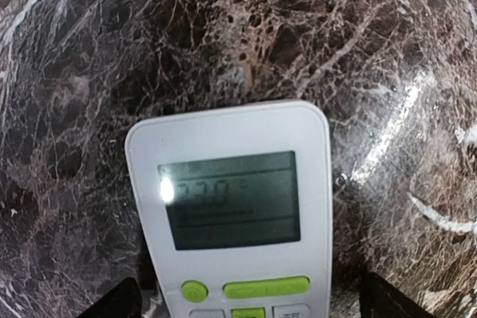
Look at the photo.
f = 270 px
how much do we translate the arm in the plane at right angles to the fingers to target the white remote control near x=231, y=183 left: 0.6 cm, then up: 5.0 cm
